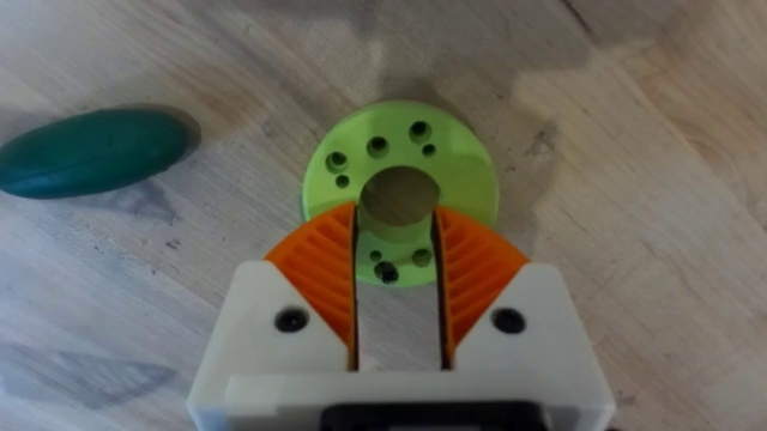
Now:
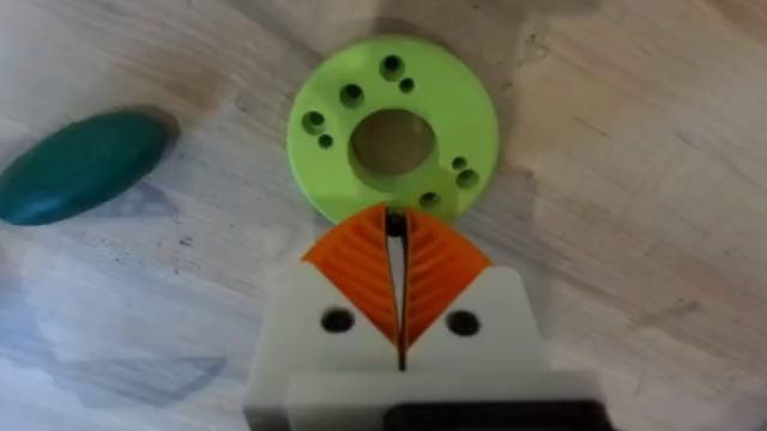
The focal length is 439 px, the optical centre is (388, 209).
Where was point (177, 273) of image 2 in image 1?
[155, 273]
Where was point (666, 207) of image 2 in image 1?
[624, 305]
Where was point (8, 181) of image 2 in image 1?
[19, 150]
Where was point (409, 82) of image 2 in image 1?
[431, 147]
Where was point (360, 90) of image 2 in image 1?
[386, 144]
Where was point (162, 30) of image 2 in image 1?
[213, 47]
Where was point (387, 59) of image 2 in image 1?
[417, 123]
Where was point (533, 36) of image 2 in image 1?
[542, 133]
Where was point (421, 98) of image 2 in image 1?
[438, 163]
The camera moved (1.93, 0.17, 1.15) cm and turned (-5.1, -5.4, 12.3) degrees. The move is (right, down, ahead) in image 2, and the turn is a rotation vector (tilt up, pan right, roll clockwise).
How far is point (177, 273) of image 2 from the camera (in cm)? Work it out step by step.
In image 1: (155, 273)
Lens distortion: small
Without the rotation = (155, 273) rotated by (5.1, 5.4, -12.3) degrees = (222, 273)
Disparity in x = 222 − 177 = 45 px
Pixels from centre = 222 − 388 = -166 px
Depth = (focal length × move right − pixels from centre × move ahead) ÷ disparity = (439 × 1.93 − (-166) × 1.15) ÷ 45 = (847.27 − (-190.9)) ÷ 45 = 1038.17 ÷ 45 = 23.1 cm
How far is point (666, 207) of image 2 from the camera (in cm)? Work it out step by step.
In image 1: (624, 305)
Lens distortion: small
Without the rotation = (624, 305) rotated by (5.1, 5.4, -12.3) degrees = (689, 210)
Disparity in x = 689 − 666 = 23 px
Pixels from centre = 689 − 388 = 301 px
Depth = (focal length × move right − pixels from centre × move ahead) ÷ disparity = (439 × 1.93 − 301 × 1.15) ÷ 23 = (847.27 − 346.15) ÷ 23 = 501.12 ÷ 23 = 21.8 cm
